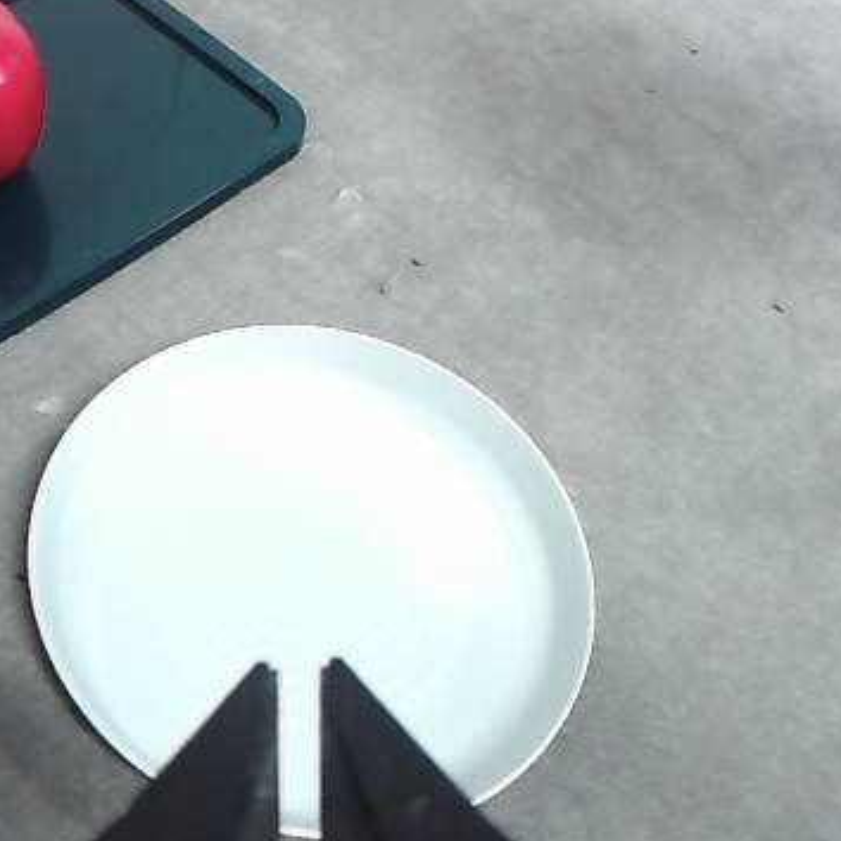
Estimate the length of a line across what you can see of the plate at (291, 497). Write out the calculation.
Physical size ≈ 18.4 cm
Edge pixels: (49, 467), (577, 687)
Apparent size = √((577 - 49)² + (687 - 467)²) = 572 px
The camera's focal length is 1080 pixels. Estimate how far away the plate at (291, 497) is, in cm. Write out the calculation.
Depth = focal length × physical size / apparent size = 1080 × 18.4 / 572 = 34.7 cm
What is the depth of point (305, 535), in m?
0.371
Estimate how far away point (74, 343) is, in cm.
40.7
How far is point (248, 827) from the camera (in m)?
0.093
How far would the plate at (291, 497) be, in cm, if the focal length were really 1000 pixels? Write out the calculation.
Depth = focal length × physical size / apparent size = 1000 × 18.4 / 572 = 32.2 cm
